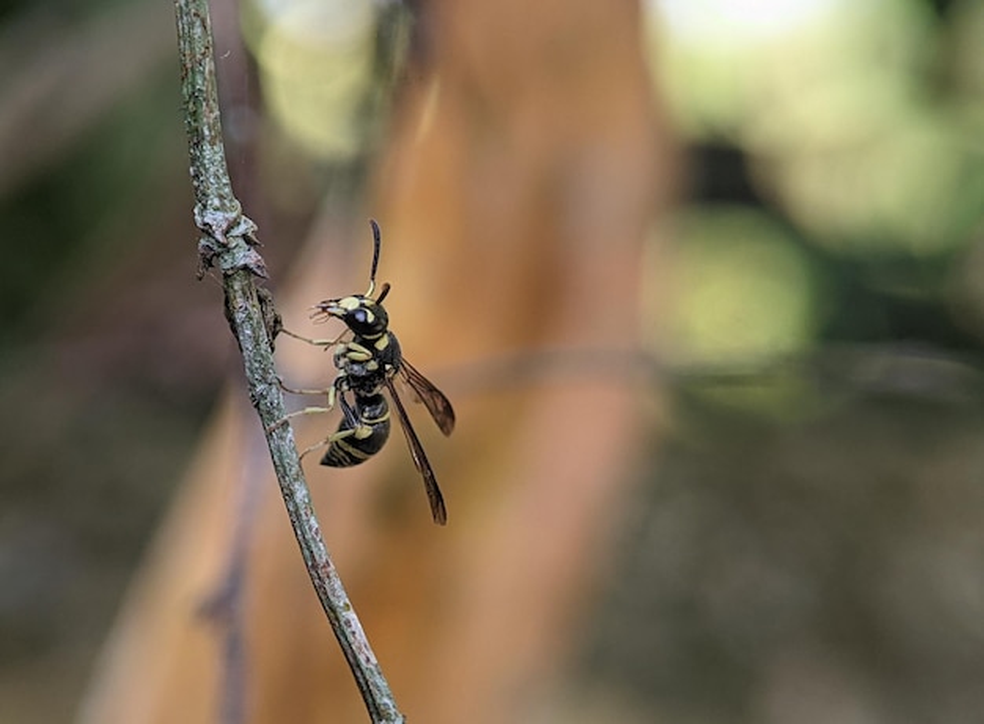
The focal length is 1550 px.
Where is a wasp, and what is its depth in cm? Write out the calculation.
Pixel: (368, 383)
Opposite edges: (371, 220), (434, 522)
Size in pixels = √((434 − 371)² + (522 − 220)²) = 309 px
True size ≈ 2.0 cm
Distance from the camera = focal length × true size ÷ size in pixels = 1550 × 2.0 ÷ 309 = 10.0 cm
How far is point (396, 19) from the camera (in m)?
0.120
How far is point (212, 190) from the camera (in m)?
0.067
